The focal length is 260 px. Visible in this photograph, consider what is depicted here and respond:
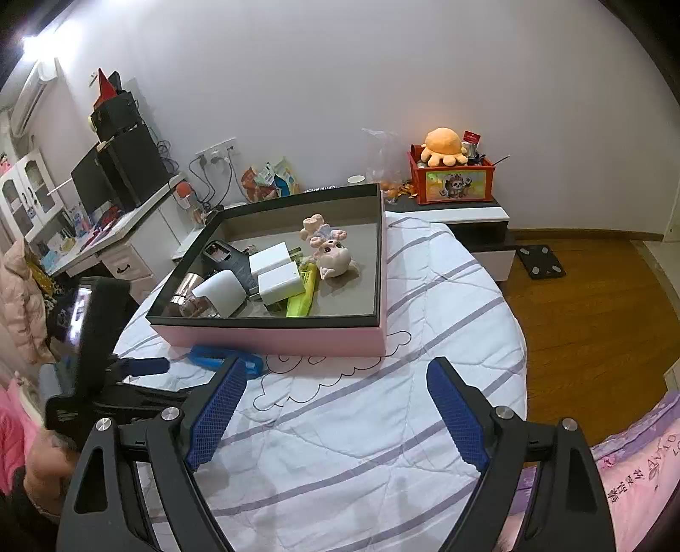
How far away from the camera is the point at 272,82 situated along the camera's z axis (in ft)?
2.71

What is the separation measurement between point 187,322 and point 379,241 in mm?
223

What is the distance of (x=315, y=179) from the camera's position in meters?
1.17

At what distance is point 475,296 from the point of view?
252 mm

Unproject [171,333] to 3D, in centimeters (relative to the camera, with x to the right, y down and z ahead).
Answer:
(-20.3, 5.2, 27.8)

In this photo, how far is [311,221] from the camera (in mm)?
294

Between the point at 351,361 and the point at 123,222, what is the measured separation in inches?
46.44

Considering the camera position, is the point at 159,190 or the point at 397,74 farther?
the point at 159,190

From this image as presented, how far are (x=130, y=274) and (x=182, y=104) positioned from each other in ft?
2.84

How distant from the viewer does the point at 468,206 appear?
35.80 inches

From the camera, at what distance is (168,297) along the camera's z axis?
309mm

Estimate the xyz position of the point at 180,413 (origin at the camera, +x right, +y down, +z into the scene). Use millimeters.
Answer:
(-52, 41, 70)

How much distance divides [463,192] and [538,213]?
0.69m

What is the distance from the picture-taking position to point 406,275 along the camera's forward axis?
0.965 ft

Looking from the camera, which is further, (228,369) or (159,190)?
(159,190)

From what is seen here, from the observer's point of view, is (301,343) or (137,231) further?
(137,231)

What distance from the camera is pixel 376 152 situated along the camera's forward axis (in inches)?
37.70

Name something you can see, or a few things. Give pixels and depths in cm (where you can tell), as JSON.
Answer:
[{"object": "orange plush", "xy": [444, 144], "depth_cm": 81.4}, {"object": "blue tube", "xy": [221, 356]}, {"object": "monitor", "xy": [91, 181]}]
